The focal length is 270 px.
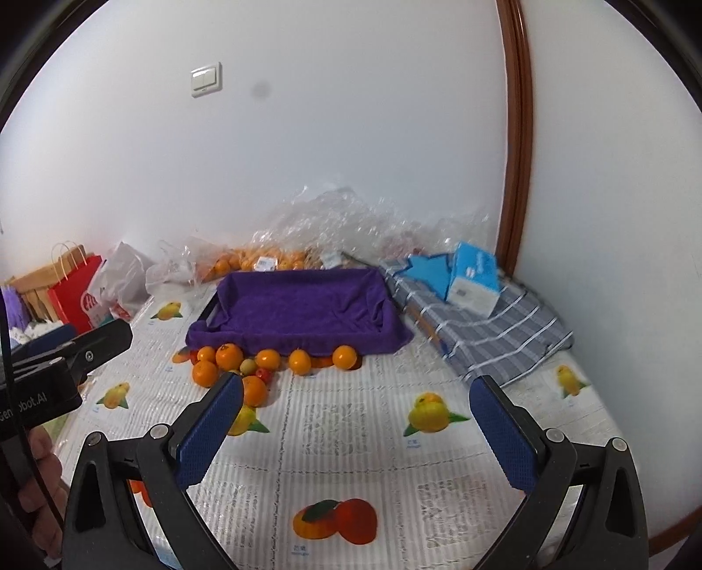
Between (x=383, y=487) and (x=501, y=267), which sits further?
(x=501, y=267)

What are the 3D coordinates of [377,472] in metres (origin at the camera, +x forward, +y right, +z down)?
(0.244, 0.022, 0.186)

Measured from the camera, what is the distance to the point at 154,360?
370 mm

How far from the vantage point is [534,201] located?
0.562 m

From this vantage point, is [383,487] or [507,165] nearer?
[383,487]

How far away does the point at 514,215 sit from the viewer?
632mm

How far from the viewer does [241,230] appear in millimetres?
666

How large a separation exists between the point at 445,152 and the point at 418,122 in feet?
0.337

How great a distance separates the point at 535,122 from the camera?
0.463 metres

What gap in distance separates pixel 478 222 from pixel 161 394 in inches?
31.75

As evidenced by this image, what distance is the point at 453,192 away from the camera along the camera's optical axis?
64.1 cm

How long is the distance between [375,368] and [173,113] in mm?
794

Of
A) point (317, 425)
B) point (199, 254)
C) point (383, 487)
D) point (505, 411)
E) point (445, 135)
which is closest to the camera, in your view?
point (505, 411)

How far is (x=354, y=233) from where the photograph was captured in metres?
0.637

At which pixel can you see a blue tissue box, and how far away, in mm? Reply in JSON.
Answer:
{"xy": [474, 281], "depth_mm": 426}

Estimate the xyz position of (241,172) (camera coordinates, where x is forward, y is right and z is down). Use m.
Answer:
(0.588, -0.291, -0.321)

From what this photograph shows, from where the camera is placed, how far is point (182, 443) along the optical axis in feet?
0.198

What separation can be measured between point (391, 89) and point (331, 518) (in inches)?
30.92
